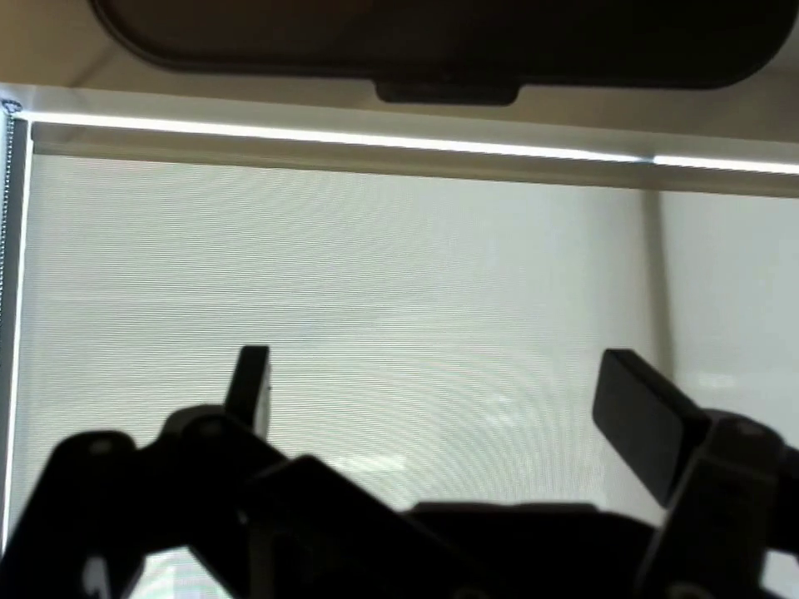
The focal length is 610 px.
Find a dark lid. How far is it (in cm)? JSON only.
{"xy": [446, 37], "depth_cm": 18.7}
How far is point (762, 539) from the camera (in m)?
0.080
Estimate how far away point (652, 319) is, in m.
0.796
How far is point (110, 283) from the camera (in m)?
0.737
